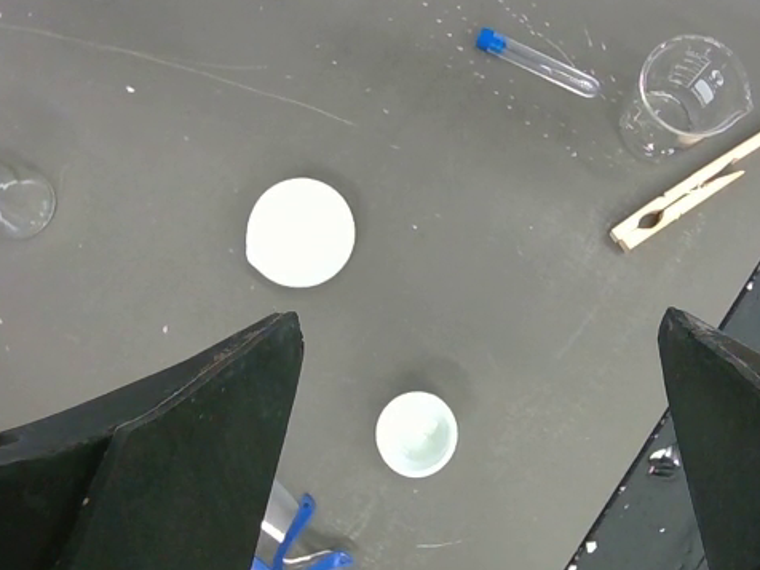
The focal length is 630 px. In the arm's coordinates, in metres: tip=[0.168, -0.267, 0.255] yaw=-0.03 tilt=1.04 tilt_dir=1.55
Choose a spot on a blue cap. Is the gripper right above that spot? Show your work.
Blue cap: pixel (490, 40)
Going straight down, the gripper lands at: (486, 345)
Gap right in the image ≈ 0.004 m
Gap up in the image ≈ 0.193 m
Image right, in the arm's axes = (cos(yaw), sin(yaw)) = (cos(-0.03), sin(-0.03)) = (1.000, -0.030)
Image up, in the arm's axes = (-sin(yaw), cos(yaw)) = (0.030, 1.000)
Move = gap right * image right + gap up * image up = 0.004 * (1.000, -0.030) + 0.193 * (0.030, 1.000) = (0.010, 0.193) m
New position = tip + move = (0.168, -0.267) + (0.010, 0.193) = (0.178, -0.074) m
Distance to move = sqrt(0.010^2 + 0.193^2) = 0.193 m
Lined up (within 0.02 m)? 0.193 >= 0.02, so no
